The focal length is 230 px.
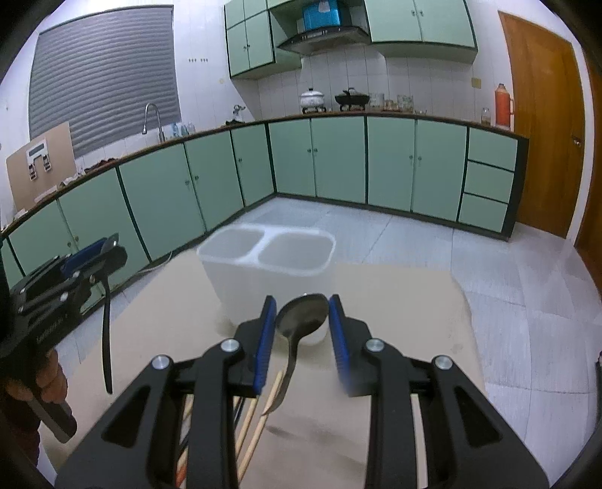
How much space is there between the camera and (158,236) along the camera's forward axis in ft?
4.436

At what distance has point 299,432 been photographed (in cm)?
17.5

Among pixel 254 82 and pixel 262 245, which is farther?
pixel 254 82

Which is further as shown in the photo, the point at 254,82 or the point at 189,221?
the point at 254,82

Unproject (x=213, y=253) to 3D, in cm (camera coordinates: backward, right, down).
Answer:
(-27.1, -11.1, 0.9)

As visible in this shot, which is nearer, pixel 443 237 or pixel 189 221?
pixel 443 237

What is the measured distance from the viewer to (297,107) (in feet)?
7.226

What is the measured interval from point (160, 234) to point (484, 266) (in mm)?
2092

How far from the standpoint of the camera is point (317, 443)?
163 mm

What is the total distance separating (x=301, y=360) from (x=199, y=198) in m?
1.563

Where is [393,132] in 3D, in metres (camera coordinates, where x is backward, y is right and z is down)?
(-1.382, 0.635, -0.797)

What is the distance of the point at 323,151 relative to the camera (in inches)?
69.80

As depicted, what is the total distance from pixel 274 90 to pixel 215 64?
769 millimetres

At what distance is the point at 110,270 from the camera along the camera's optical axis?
0.425ft

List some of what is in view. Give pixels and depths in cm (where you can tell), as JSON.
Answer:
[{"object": "metal spoon", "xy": [301, 317], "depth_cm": 11.9}, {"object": "beige table", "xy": [395, 339], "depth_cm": 26.1}, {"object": "white two-compartment holder", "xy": [271, 263]}]

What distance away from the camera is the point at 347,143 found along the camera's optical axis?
5.331ft

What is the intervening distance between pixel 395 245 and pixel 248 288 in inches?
50.30

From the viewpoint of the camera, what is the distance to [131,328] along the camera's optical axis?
29.6 centimetres
